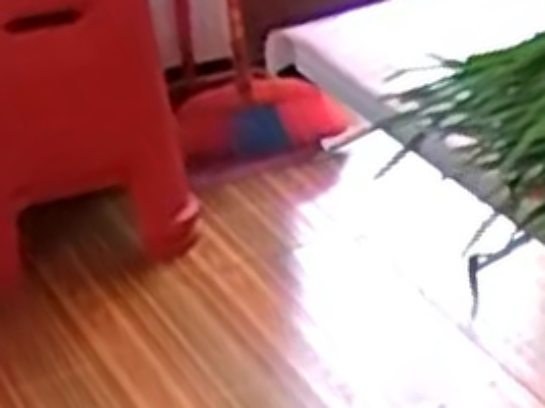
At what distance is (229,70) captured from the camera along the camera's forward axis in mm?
2278

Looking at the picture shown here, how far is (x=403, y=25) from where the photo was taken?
0.879 m

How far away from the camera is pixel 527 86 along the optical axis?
2.335 feet

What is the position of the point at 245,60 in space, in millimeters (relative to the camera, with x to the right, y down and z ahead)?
(-39, -226, 2273)

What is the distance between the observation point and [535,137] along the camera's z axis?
0.674 metres

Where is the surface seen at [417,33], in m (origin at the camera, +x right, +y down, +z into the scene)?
(0.090, -0.106, 0.883)

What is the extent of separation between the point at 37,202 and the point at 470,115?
4.361ft

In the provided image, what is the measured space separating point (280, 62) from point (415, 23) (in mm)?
90

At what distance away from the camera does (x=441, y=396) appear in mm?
1740

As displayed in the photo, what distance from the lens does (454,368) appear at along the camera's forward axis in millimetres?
1796

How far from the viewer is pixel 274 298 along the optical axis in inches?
76.45

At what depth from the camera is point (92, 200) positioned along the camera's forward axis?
196.8 centimetres

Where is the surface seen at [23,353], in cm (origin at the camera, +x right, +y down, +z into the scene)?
(-28.5, 17.5, 171.3)

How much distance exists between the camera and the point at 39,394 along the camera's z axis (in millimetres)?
1685
